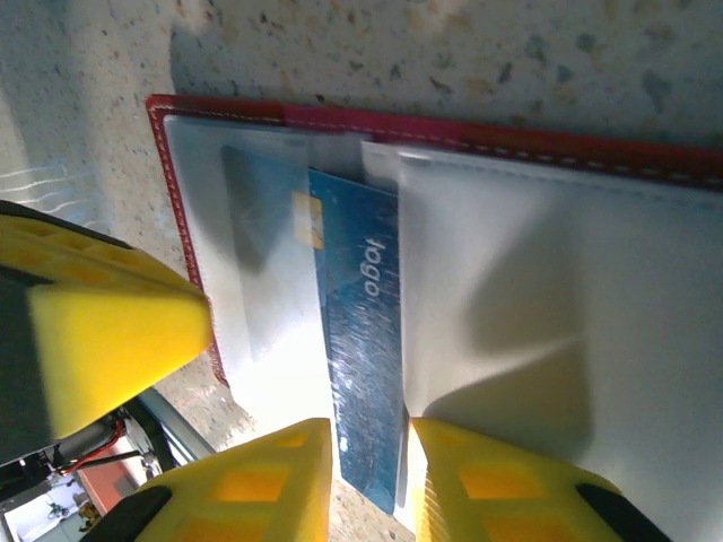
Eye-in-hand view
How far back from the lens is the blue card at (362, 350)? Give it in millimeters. 95
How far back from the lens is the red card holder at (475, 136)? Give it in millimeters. 65
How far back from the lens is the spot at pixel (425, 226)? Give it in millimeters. 73
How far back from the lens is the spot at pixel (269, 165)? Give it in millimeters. 94
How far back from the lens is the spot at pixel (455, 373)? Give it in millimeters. 81
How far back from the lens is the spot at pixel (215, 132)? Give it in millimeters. 103
